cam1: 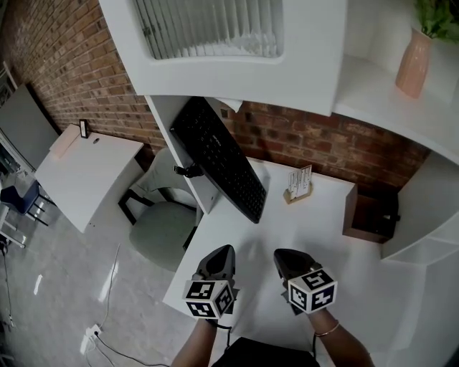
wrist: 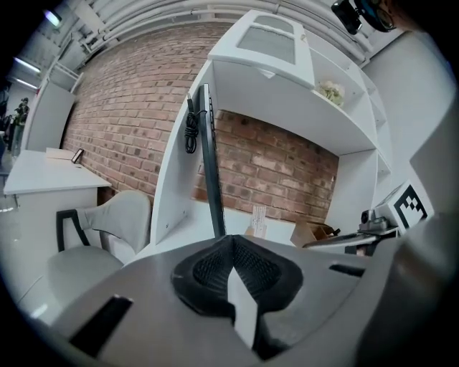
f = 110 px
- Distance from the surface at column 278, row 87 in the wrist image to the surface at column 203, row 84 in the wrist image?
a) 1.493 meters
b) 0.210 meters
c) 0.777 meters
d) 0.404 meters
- b
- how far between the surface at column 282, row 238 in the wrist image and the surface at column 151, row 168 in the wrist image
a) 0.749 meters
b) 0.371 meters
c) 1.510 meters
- a
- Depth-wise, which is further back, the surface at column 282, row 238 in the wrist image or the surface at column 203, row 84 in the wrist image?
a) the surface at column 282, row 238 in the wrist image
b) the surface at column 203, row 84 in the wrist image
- a
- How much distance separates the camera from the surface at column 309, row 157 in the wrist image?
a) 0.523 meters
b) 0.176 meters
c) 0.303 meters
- a
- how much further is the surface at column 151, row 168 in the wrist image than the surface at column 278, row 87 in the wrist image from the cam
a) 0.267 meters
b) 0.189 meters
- a
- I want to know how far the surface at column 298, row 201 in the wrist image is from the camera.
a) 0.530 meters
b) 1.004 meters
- a
